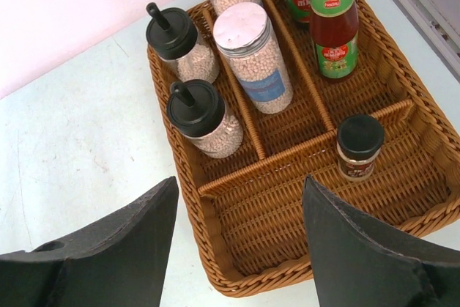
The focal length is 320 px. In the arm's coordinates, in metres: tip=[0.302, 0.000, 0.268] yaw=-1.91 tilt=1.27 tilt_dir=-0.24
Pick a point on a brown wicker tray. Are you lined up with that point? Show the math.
Brown wicker tray: at (423, 189)
Where the gripper would land if lowered vertically: (307, 237)
Offset right in the picture: about 0.132 m
Offset up in the picture: about 0.047 m
Picture right, in the arm's axes = (cos(yaw), sin(yaw)) = (cos(-1.91), sin(-1.91)) = (-0.333, -0.943)
Picture up, in the arm's axes = (-sin(yaw), cos(yaw)) = (0.943, -0.333)
Move = offset right * picture right + offset up * picture up = 0.132 * (-0.333, -0.943) + 0.047 * (0.943, -0.333) = (0.000, -0.140) m
Goal = tip + move = (0.302, 0.000) + (0.000, -0.140) = (0.302, -0.140) m
Length of the move = sqrt(0.000^2 + (-0.140)^2) = 0.140 m
Lined up (within 0.02 m)? 0.140 >= 0.02, so no
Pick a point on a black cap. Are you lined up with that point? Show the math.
Black cap: at (171, 28)
Where the gripper would land if lowered vertically: (307, 237)
Offset right in the picture: about -0.131 m
Offset up in the picture: about 0.244 m
Picture right, in the arm's axes = (cos(yaw), sin(yaw)) = (cos(-1.91), sin(-1.91)) = (-0.333, -0.943)
Picture up, in the arm's axes = (-sin(yaw), cos(yaw)) = (0.943, -0.333)
Move = offset right * picture right + offset up * picture up = -0.131 * (-0.333, -0.943) + 0.244 * (0.943, -0.333) = (0.274, 0.042) m
Goal = tip + move = (0.302, 0.000) + (0.274, 0.042) = (0.576, 0.042) m
Length of the move = sqrt(0.274^2 + 0.042^2) = 0.277 m
Lined up (within 0.02 m)? 0.277 >= 0.02, so no
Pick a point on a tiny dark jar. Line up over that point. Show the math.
Tiny dark jar: at (361, 130)
Where the gripper would land if lowered vertically: (307, 237)
Offset right in the picture: about 0.069 m
Offset up in the picture: about 0.082 m
Picture right, in the arm's axes = (cos(yaw), sin(yaw)) = (cos(-1.91), sin(-1.91)) = (-0.333, -0.943)
Picture up, in the arm's axes = (-sin(yaw), cos(yaw)) = (0.943, -0.333)
Move = offset right * picture right + offset up * picture up = 0.069 * (-0.333, -0.943) + 0.082 * (0.943, -0.333) = (0.054, -0.092) m
Goal = tip + move = (0.302, 0.000) + (0.054, -0.092) = (0.356, -0.092) m
Length of the move = sqrt(0.054^2 + (-0.092)^2) = 0.107 m
Lined up to begin with (within 0.02 m)? 0.107 >= 0.02, so no
